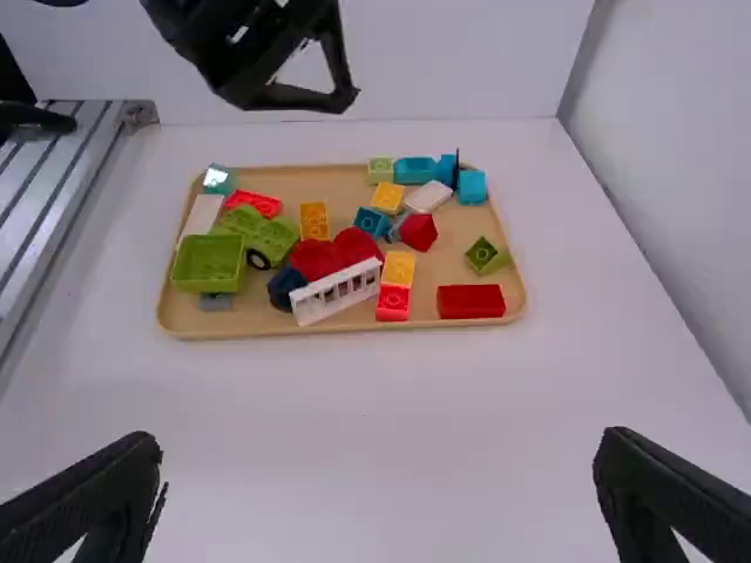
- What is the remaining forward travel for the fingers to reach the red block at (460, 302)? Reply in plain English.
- Approximately 33.9 centimeters.
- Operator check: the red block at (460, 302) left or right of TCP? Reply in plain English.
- Confirmed: right.
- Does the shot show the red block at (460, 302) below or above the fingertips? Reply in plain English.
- The red block at (460, 302) appears above the fingertips in the shot.
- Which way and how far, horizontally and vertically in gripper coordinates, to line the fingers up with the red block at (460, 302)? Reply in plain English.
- Go 8.1 centimeters right and 14.2 centimeters down.
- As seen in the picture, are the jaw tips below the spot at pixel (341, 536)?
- No.
